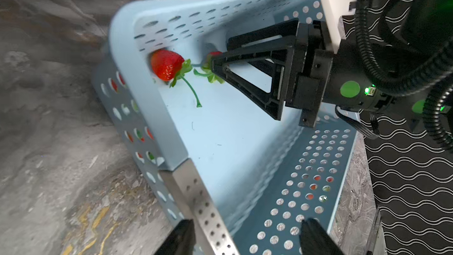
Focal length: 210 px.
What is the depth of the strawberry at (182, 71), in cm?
17.7
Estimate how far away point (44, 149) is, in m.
0.121
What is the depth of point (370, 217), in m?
0.655
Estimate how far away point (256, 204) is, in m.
0.252
